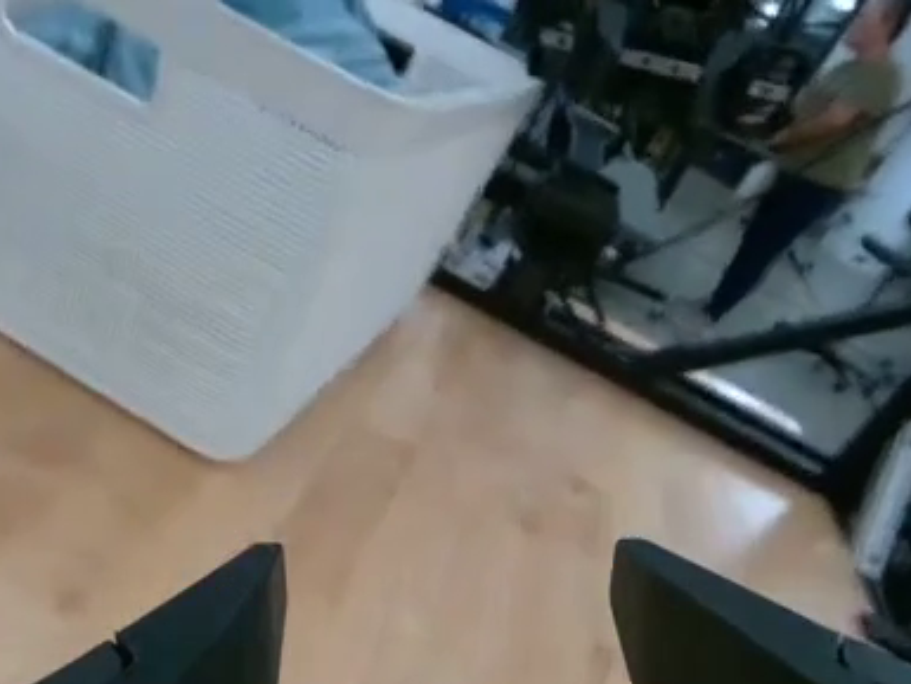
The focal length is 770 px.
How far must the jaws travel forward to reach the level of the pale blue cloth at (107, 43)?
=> 33.9 cm.
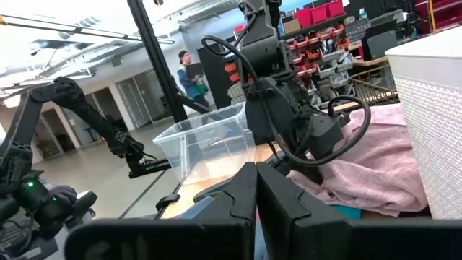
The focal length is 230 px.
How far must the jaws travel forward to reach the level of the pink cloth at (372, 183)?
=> 17.0 cm.
